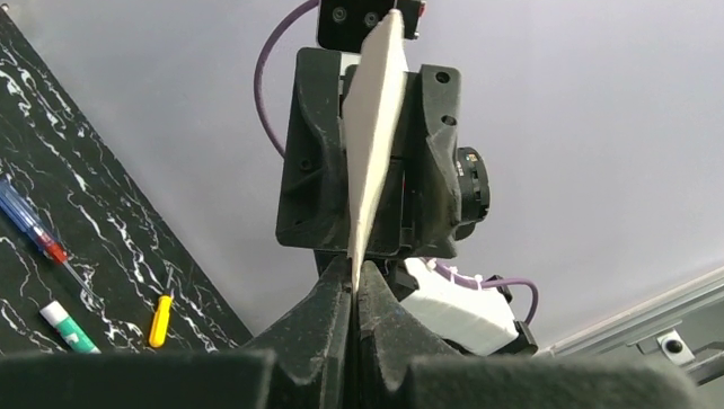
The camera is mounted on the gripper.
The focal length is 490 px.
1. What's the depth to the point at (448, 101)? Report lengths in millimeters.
About 241 mm.
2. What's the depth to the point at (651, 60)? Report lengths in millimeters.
About 718 mm.
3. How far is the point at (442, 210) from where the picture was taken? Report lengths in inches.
About 7 in.
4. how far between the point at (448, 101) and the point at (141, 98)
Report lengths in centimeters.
About 73 cm.
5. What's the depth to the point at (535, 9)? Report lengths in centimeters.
About 71 cm.
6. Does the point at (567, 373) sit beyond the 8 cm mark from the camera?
No.
